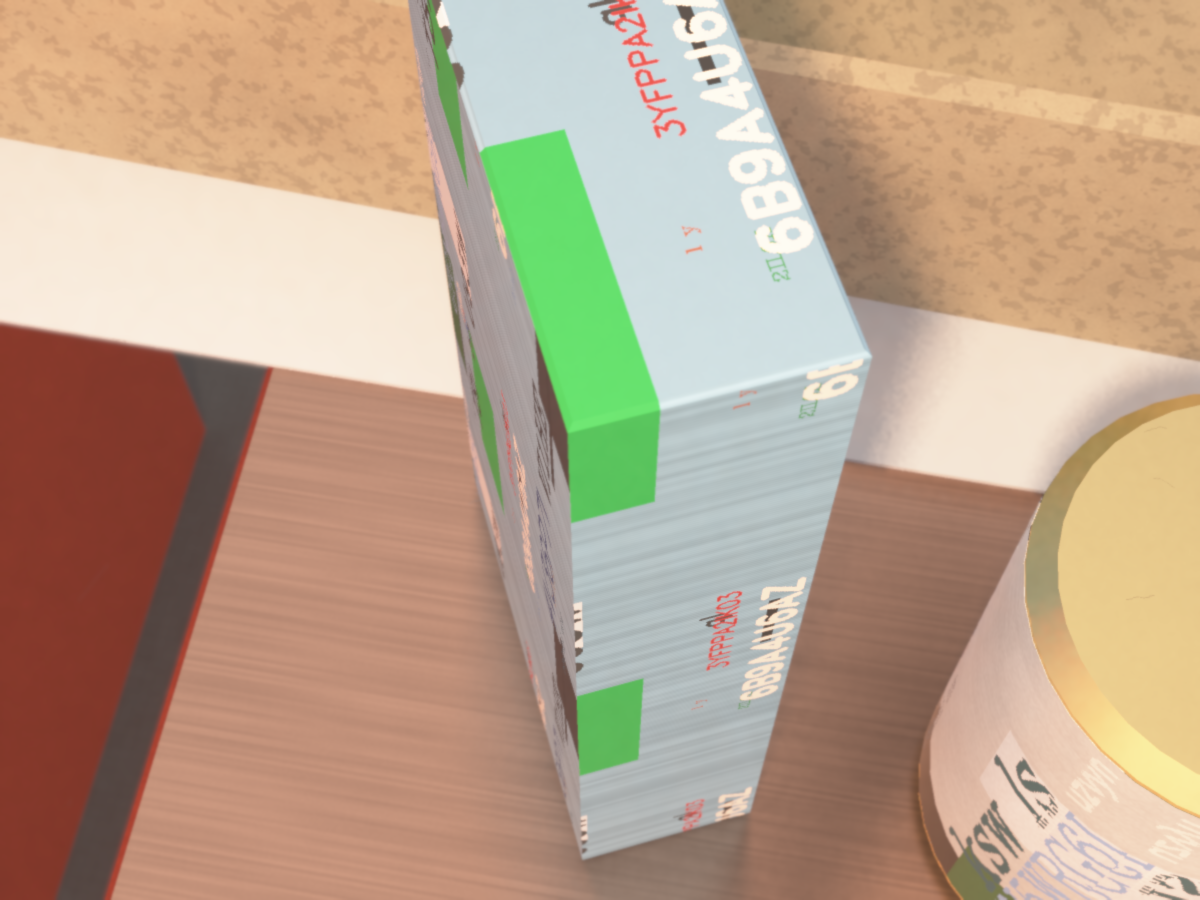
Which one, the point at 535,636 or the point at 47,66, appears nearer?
the point at 535,636

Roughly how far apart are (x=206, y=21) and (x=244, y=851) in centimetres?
17.8

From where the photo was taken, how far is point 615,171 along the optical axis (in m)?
0.209

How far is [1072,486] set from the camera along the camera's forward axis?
273mm

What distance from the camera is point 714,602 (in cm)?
25.0

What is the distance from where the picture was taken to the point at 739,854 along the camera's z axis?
0.356 meters

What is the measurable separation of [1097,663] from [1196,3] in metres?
0.261

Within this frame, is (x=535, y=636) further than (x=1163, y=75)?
No

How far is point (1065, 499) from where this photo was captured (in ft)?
0.891

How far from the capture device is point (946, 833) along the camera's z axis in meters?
0.338

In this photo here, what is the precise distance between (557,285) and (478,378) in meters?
0.106

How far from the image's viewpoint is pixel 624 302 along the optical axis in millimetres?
200

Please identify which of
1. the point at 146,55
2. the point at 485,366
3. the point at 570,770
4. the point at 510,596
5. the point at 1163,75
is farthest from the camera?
the point at 1163,75

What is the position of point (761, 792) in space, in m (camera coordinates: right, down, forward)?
(0.033, 0.071, 0.362)

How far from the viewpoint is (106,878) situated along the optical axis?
1.142m

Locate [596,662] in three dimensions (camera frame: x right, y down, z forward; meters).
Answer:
(-0.001, 0.031, 0.258)

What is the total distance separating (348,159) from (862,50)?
13.6 centimetres
